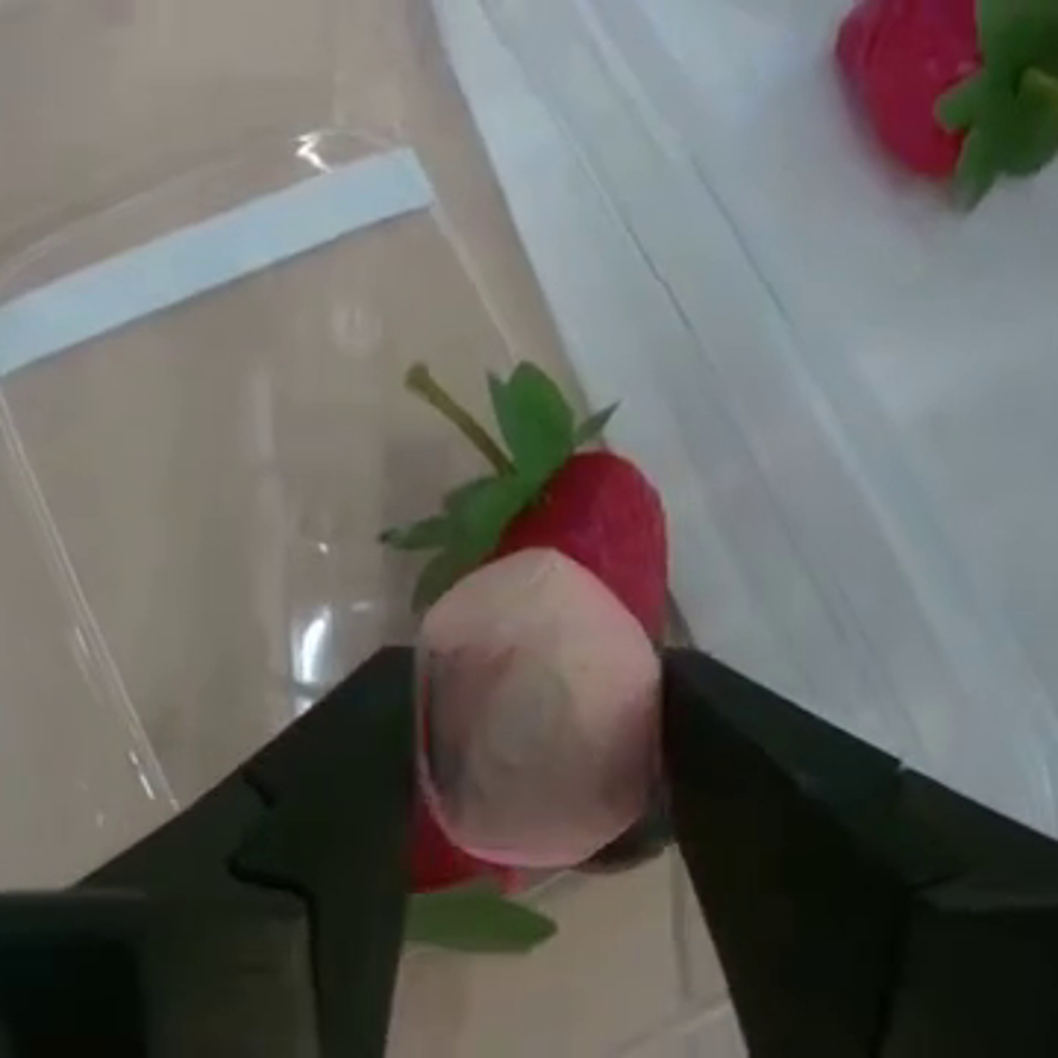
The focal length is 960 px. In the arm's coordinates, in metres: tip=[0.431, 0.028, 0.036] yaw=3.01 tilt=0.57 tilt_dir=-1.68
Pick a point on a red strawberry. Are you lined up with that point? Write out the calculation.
Red strawberry: at (586, 527)
Going straight down, the gripper lands at: (565, 687)
Offset right in the picture: about 0.004 m
Offset up in the picture: about 0.021 m
Picture right, in the arm's axes = (cos(yaw), sin(yaw)) = (cos(3.01), sin(3.01)) = (-0.991, 0.131)
Picture up, in the arm's axes = (-sin(yaw), cos(yaw)) = (-0.131, -0.991)
Move = offset right * picture right + offset up * picture up = 0.004 * (-0.991, 0.131) + 0.021 * (-0.131, -0.991) = (-0.007, -0.020) m
Goal = tip + move = (0.431, 0.028) + (-0.007, -0.020) = (0.424, 0.008) m
Length of the move = sqrt((-0.007)^2 + (-0.020)^2) = 0.021 m
Lined up (within 0.02 m)? 0.021 >= 0.02, so no
